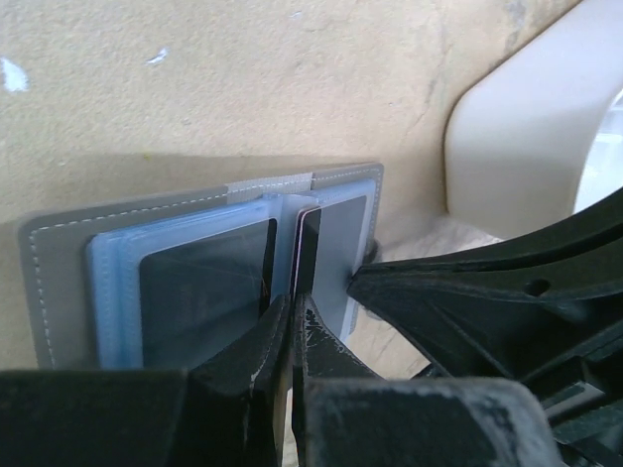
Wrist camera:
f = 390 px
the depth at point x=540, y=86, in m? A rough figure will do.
0.21
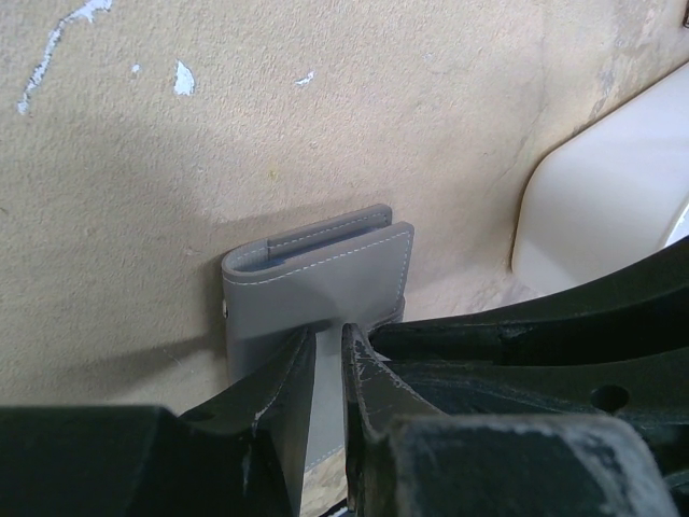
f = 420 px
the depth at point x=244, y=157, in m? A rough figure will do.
0.12
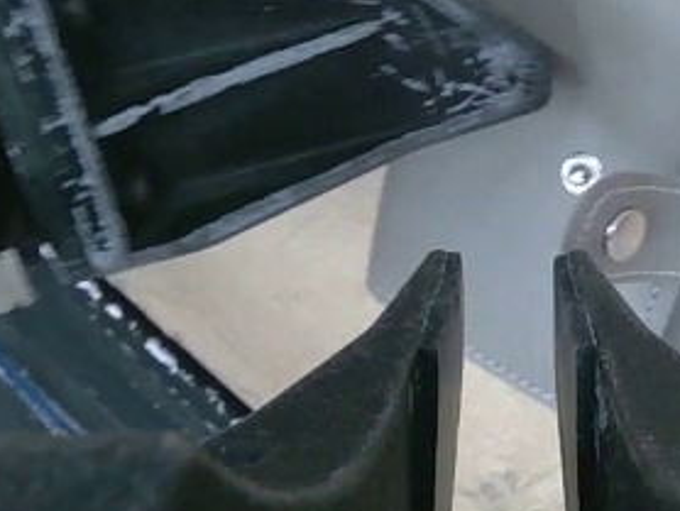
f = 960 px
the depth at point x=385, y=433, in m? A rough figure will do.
0.08
